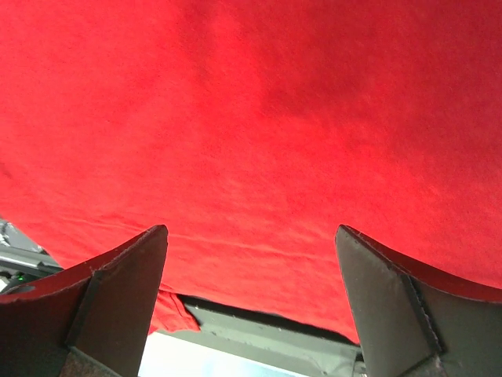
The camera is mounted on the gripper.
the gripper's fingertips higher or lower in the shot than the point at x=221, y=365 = higher
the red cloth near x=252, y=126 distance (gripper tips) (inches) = 2.6
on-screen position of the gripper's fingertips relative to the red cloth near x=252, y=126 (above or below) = below
